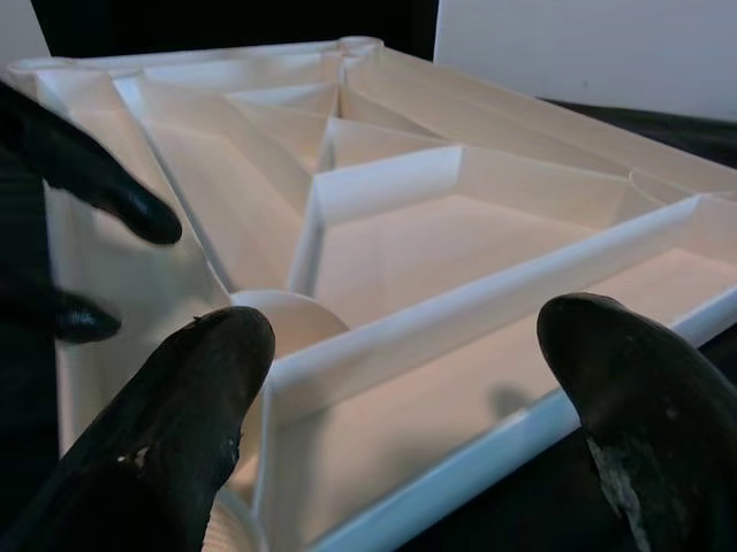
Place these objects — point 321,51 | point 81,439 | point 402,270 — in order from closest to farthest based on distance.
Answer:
point 81,439, point 402,270, point 321,51

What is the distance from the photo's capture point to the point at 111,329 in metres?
0.137

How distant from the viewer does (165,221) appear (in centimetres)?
16.3

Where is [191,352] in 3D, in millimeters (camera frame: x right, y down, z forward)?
(-28, 13, 73)

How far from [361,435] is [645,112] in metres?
0.486

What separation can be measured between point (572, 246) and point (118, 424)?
16.6 centimetres

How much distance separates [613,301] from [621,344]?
0.014 meters

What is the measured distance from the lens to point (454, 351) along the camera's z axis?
17.3 centimetres

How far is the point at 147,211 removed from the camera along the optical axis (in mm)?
158

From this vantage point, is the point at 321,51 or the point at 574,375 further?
the point at 321,51

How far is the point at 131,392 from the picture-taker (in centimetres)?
6.6

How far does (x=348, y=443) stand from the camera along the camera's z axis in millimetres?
144

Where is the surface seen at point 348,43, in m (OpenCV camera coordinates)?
(-0.020, -0.222, 0.454)

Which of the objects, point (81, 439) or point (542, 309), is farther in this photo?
point (542, 309)

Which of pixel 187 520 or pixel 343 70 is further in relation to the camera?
pixel 343 70

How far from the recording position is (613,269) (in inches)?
8.10

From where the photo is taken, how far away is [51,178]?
0.154m

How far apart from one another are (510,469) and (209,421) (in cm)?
9.5

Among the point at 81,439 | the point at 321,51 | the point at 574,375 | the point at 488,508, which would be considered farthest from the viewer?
the point at 321,51

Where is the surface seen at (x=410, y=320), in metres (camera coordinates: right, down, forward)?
(0.014, 0.016, 0.152)

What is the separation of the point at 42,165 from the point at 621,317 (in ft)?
0.575

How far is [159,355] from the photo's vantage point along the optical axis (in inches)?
2.88

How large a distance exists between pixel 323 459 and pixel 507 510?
0.176 ft
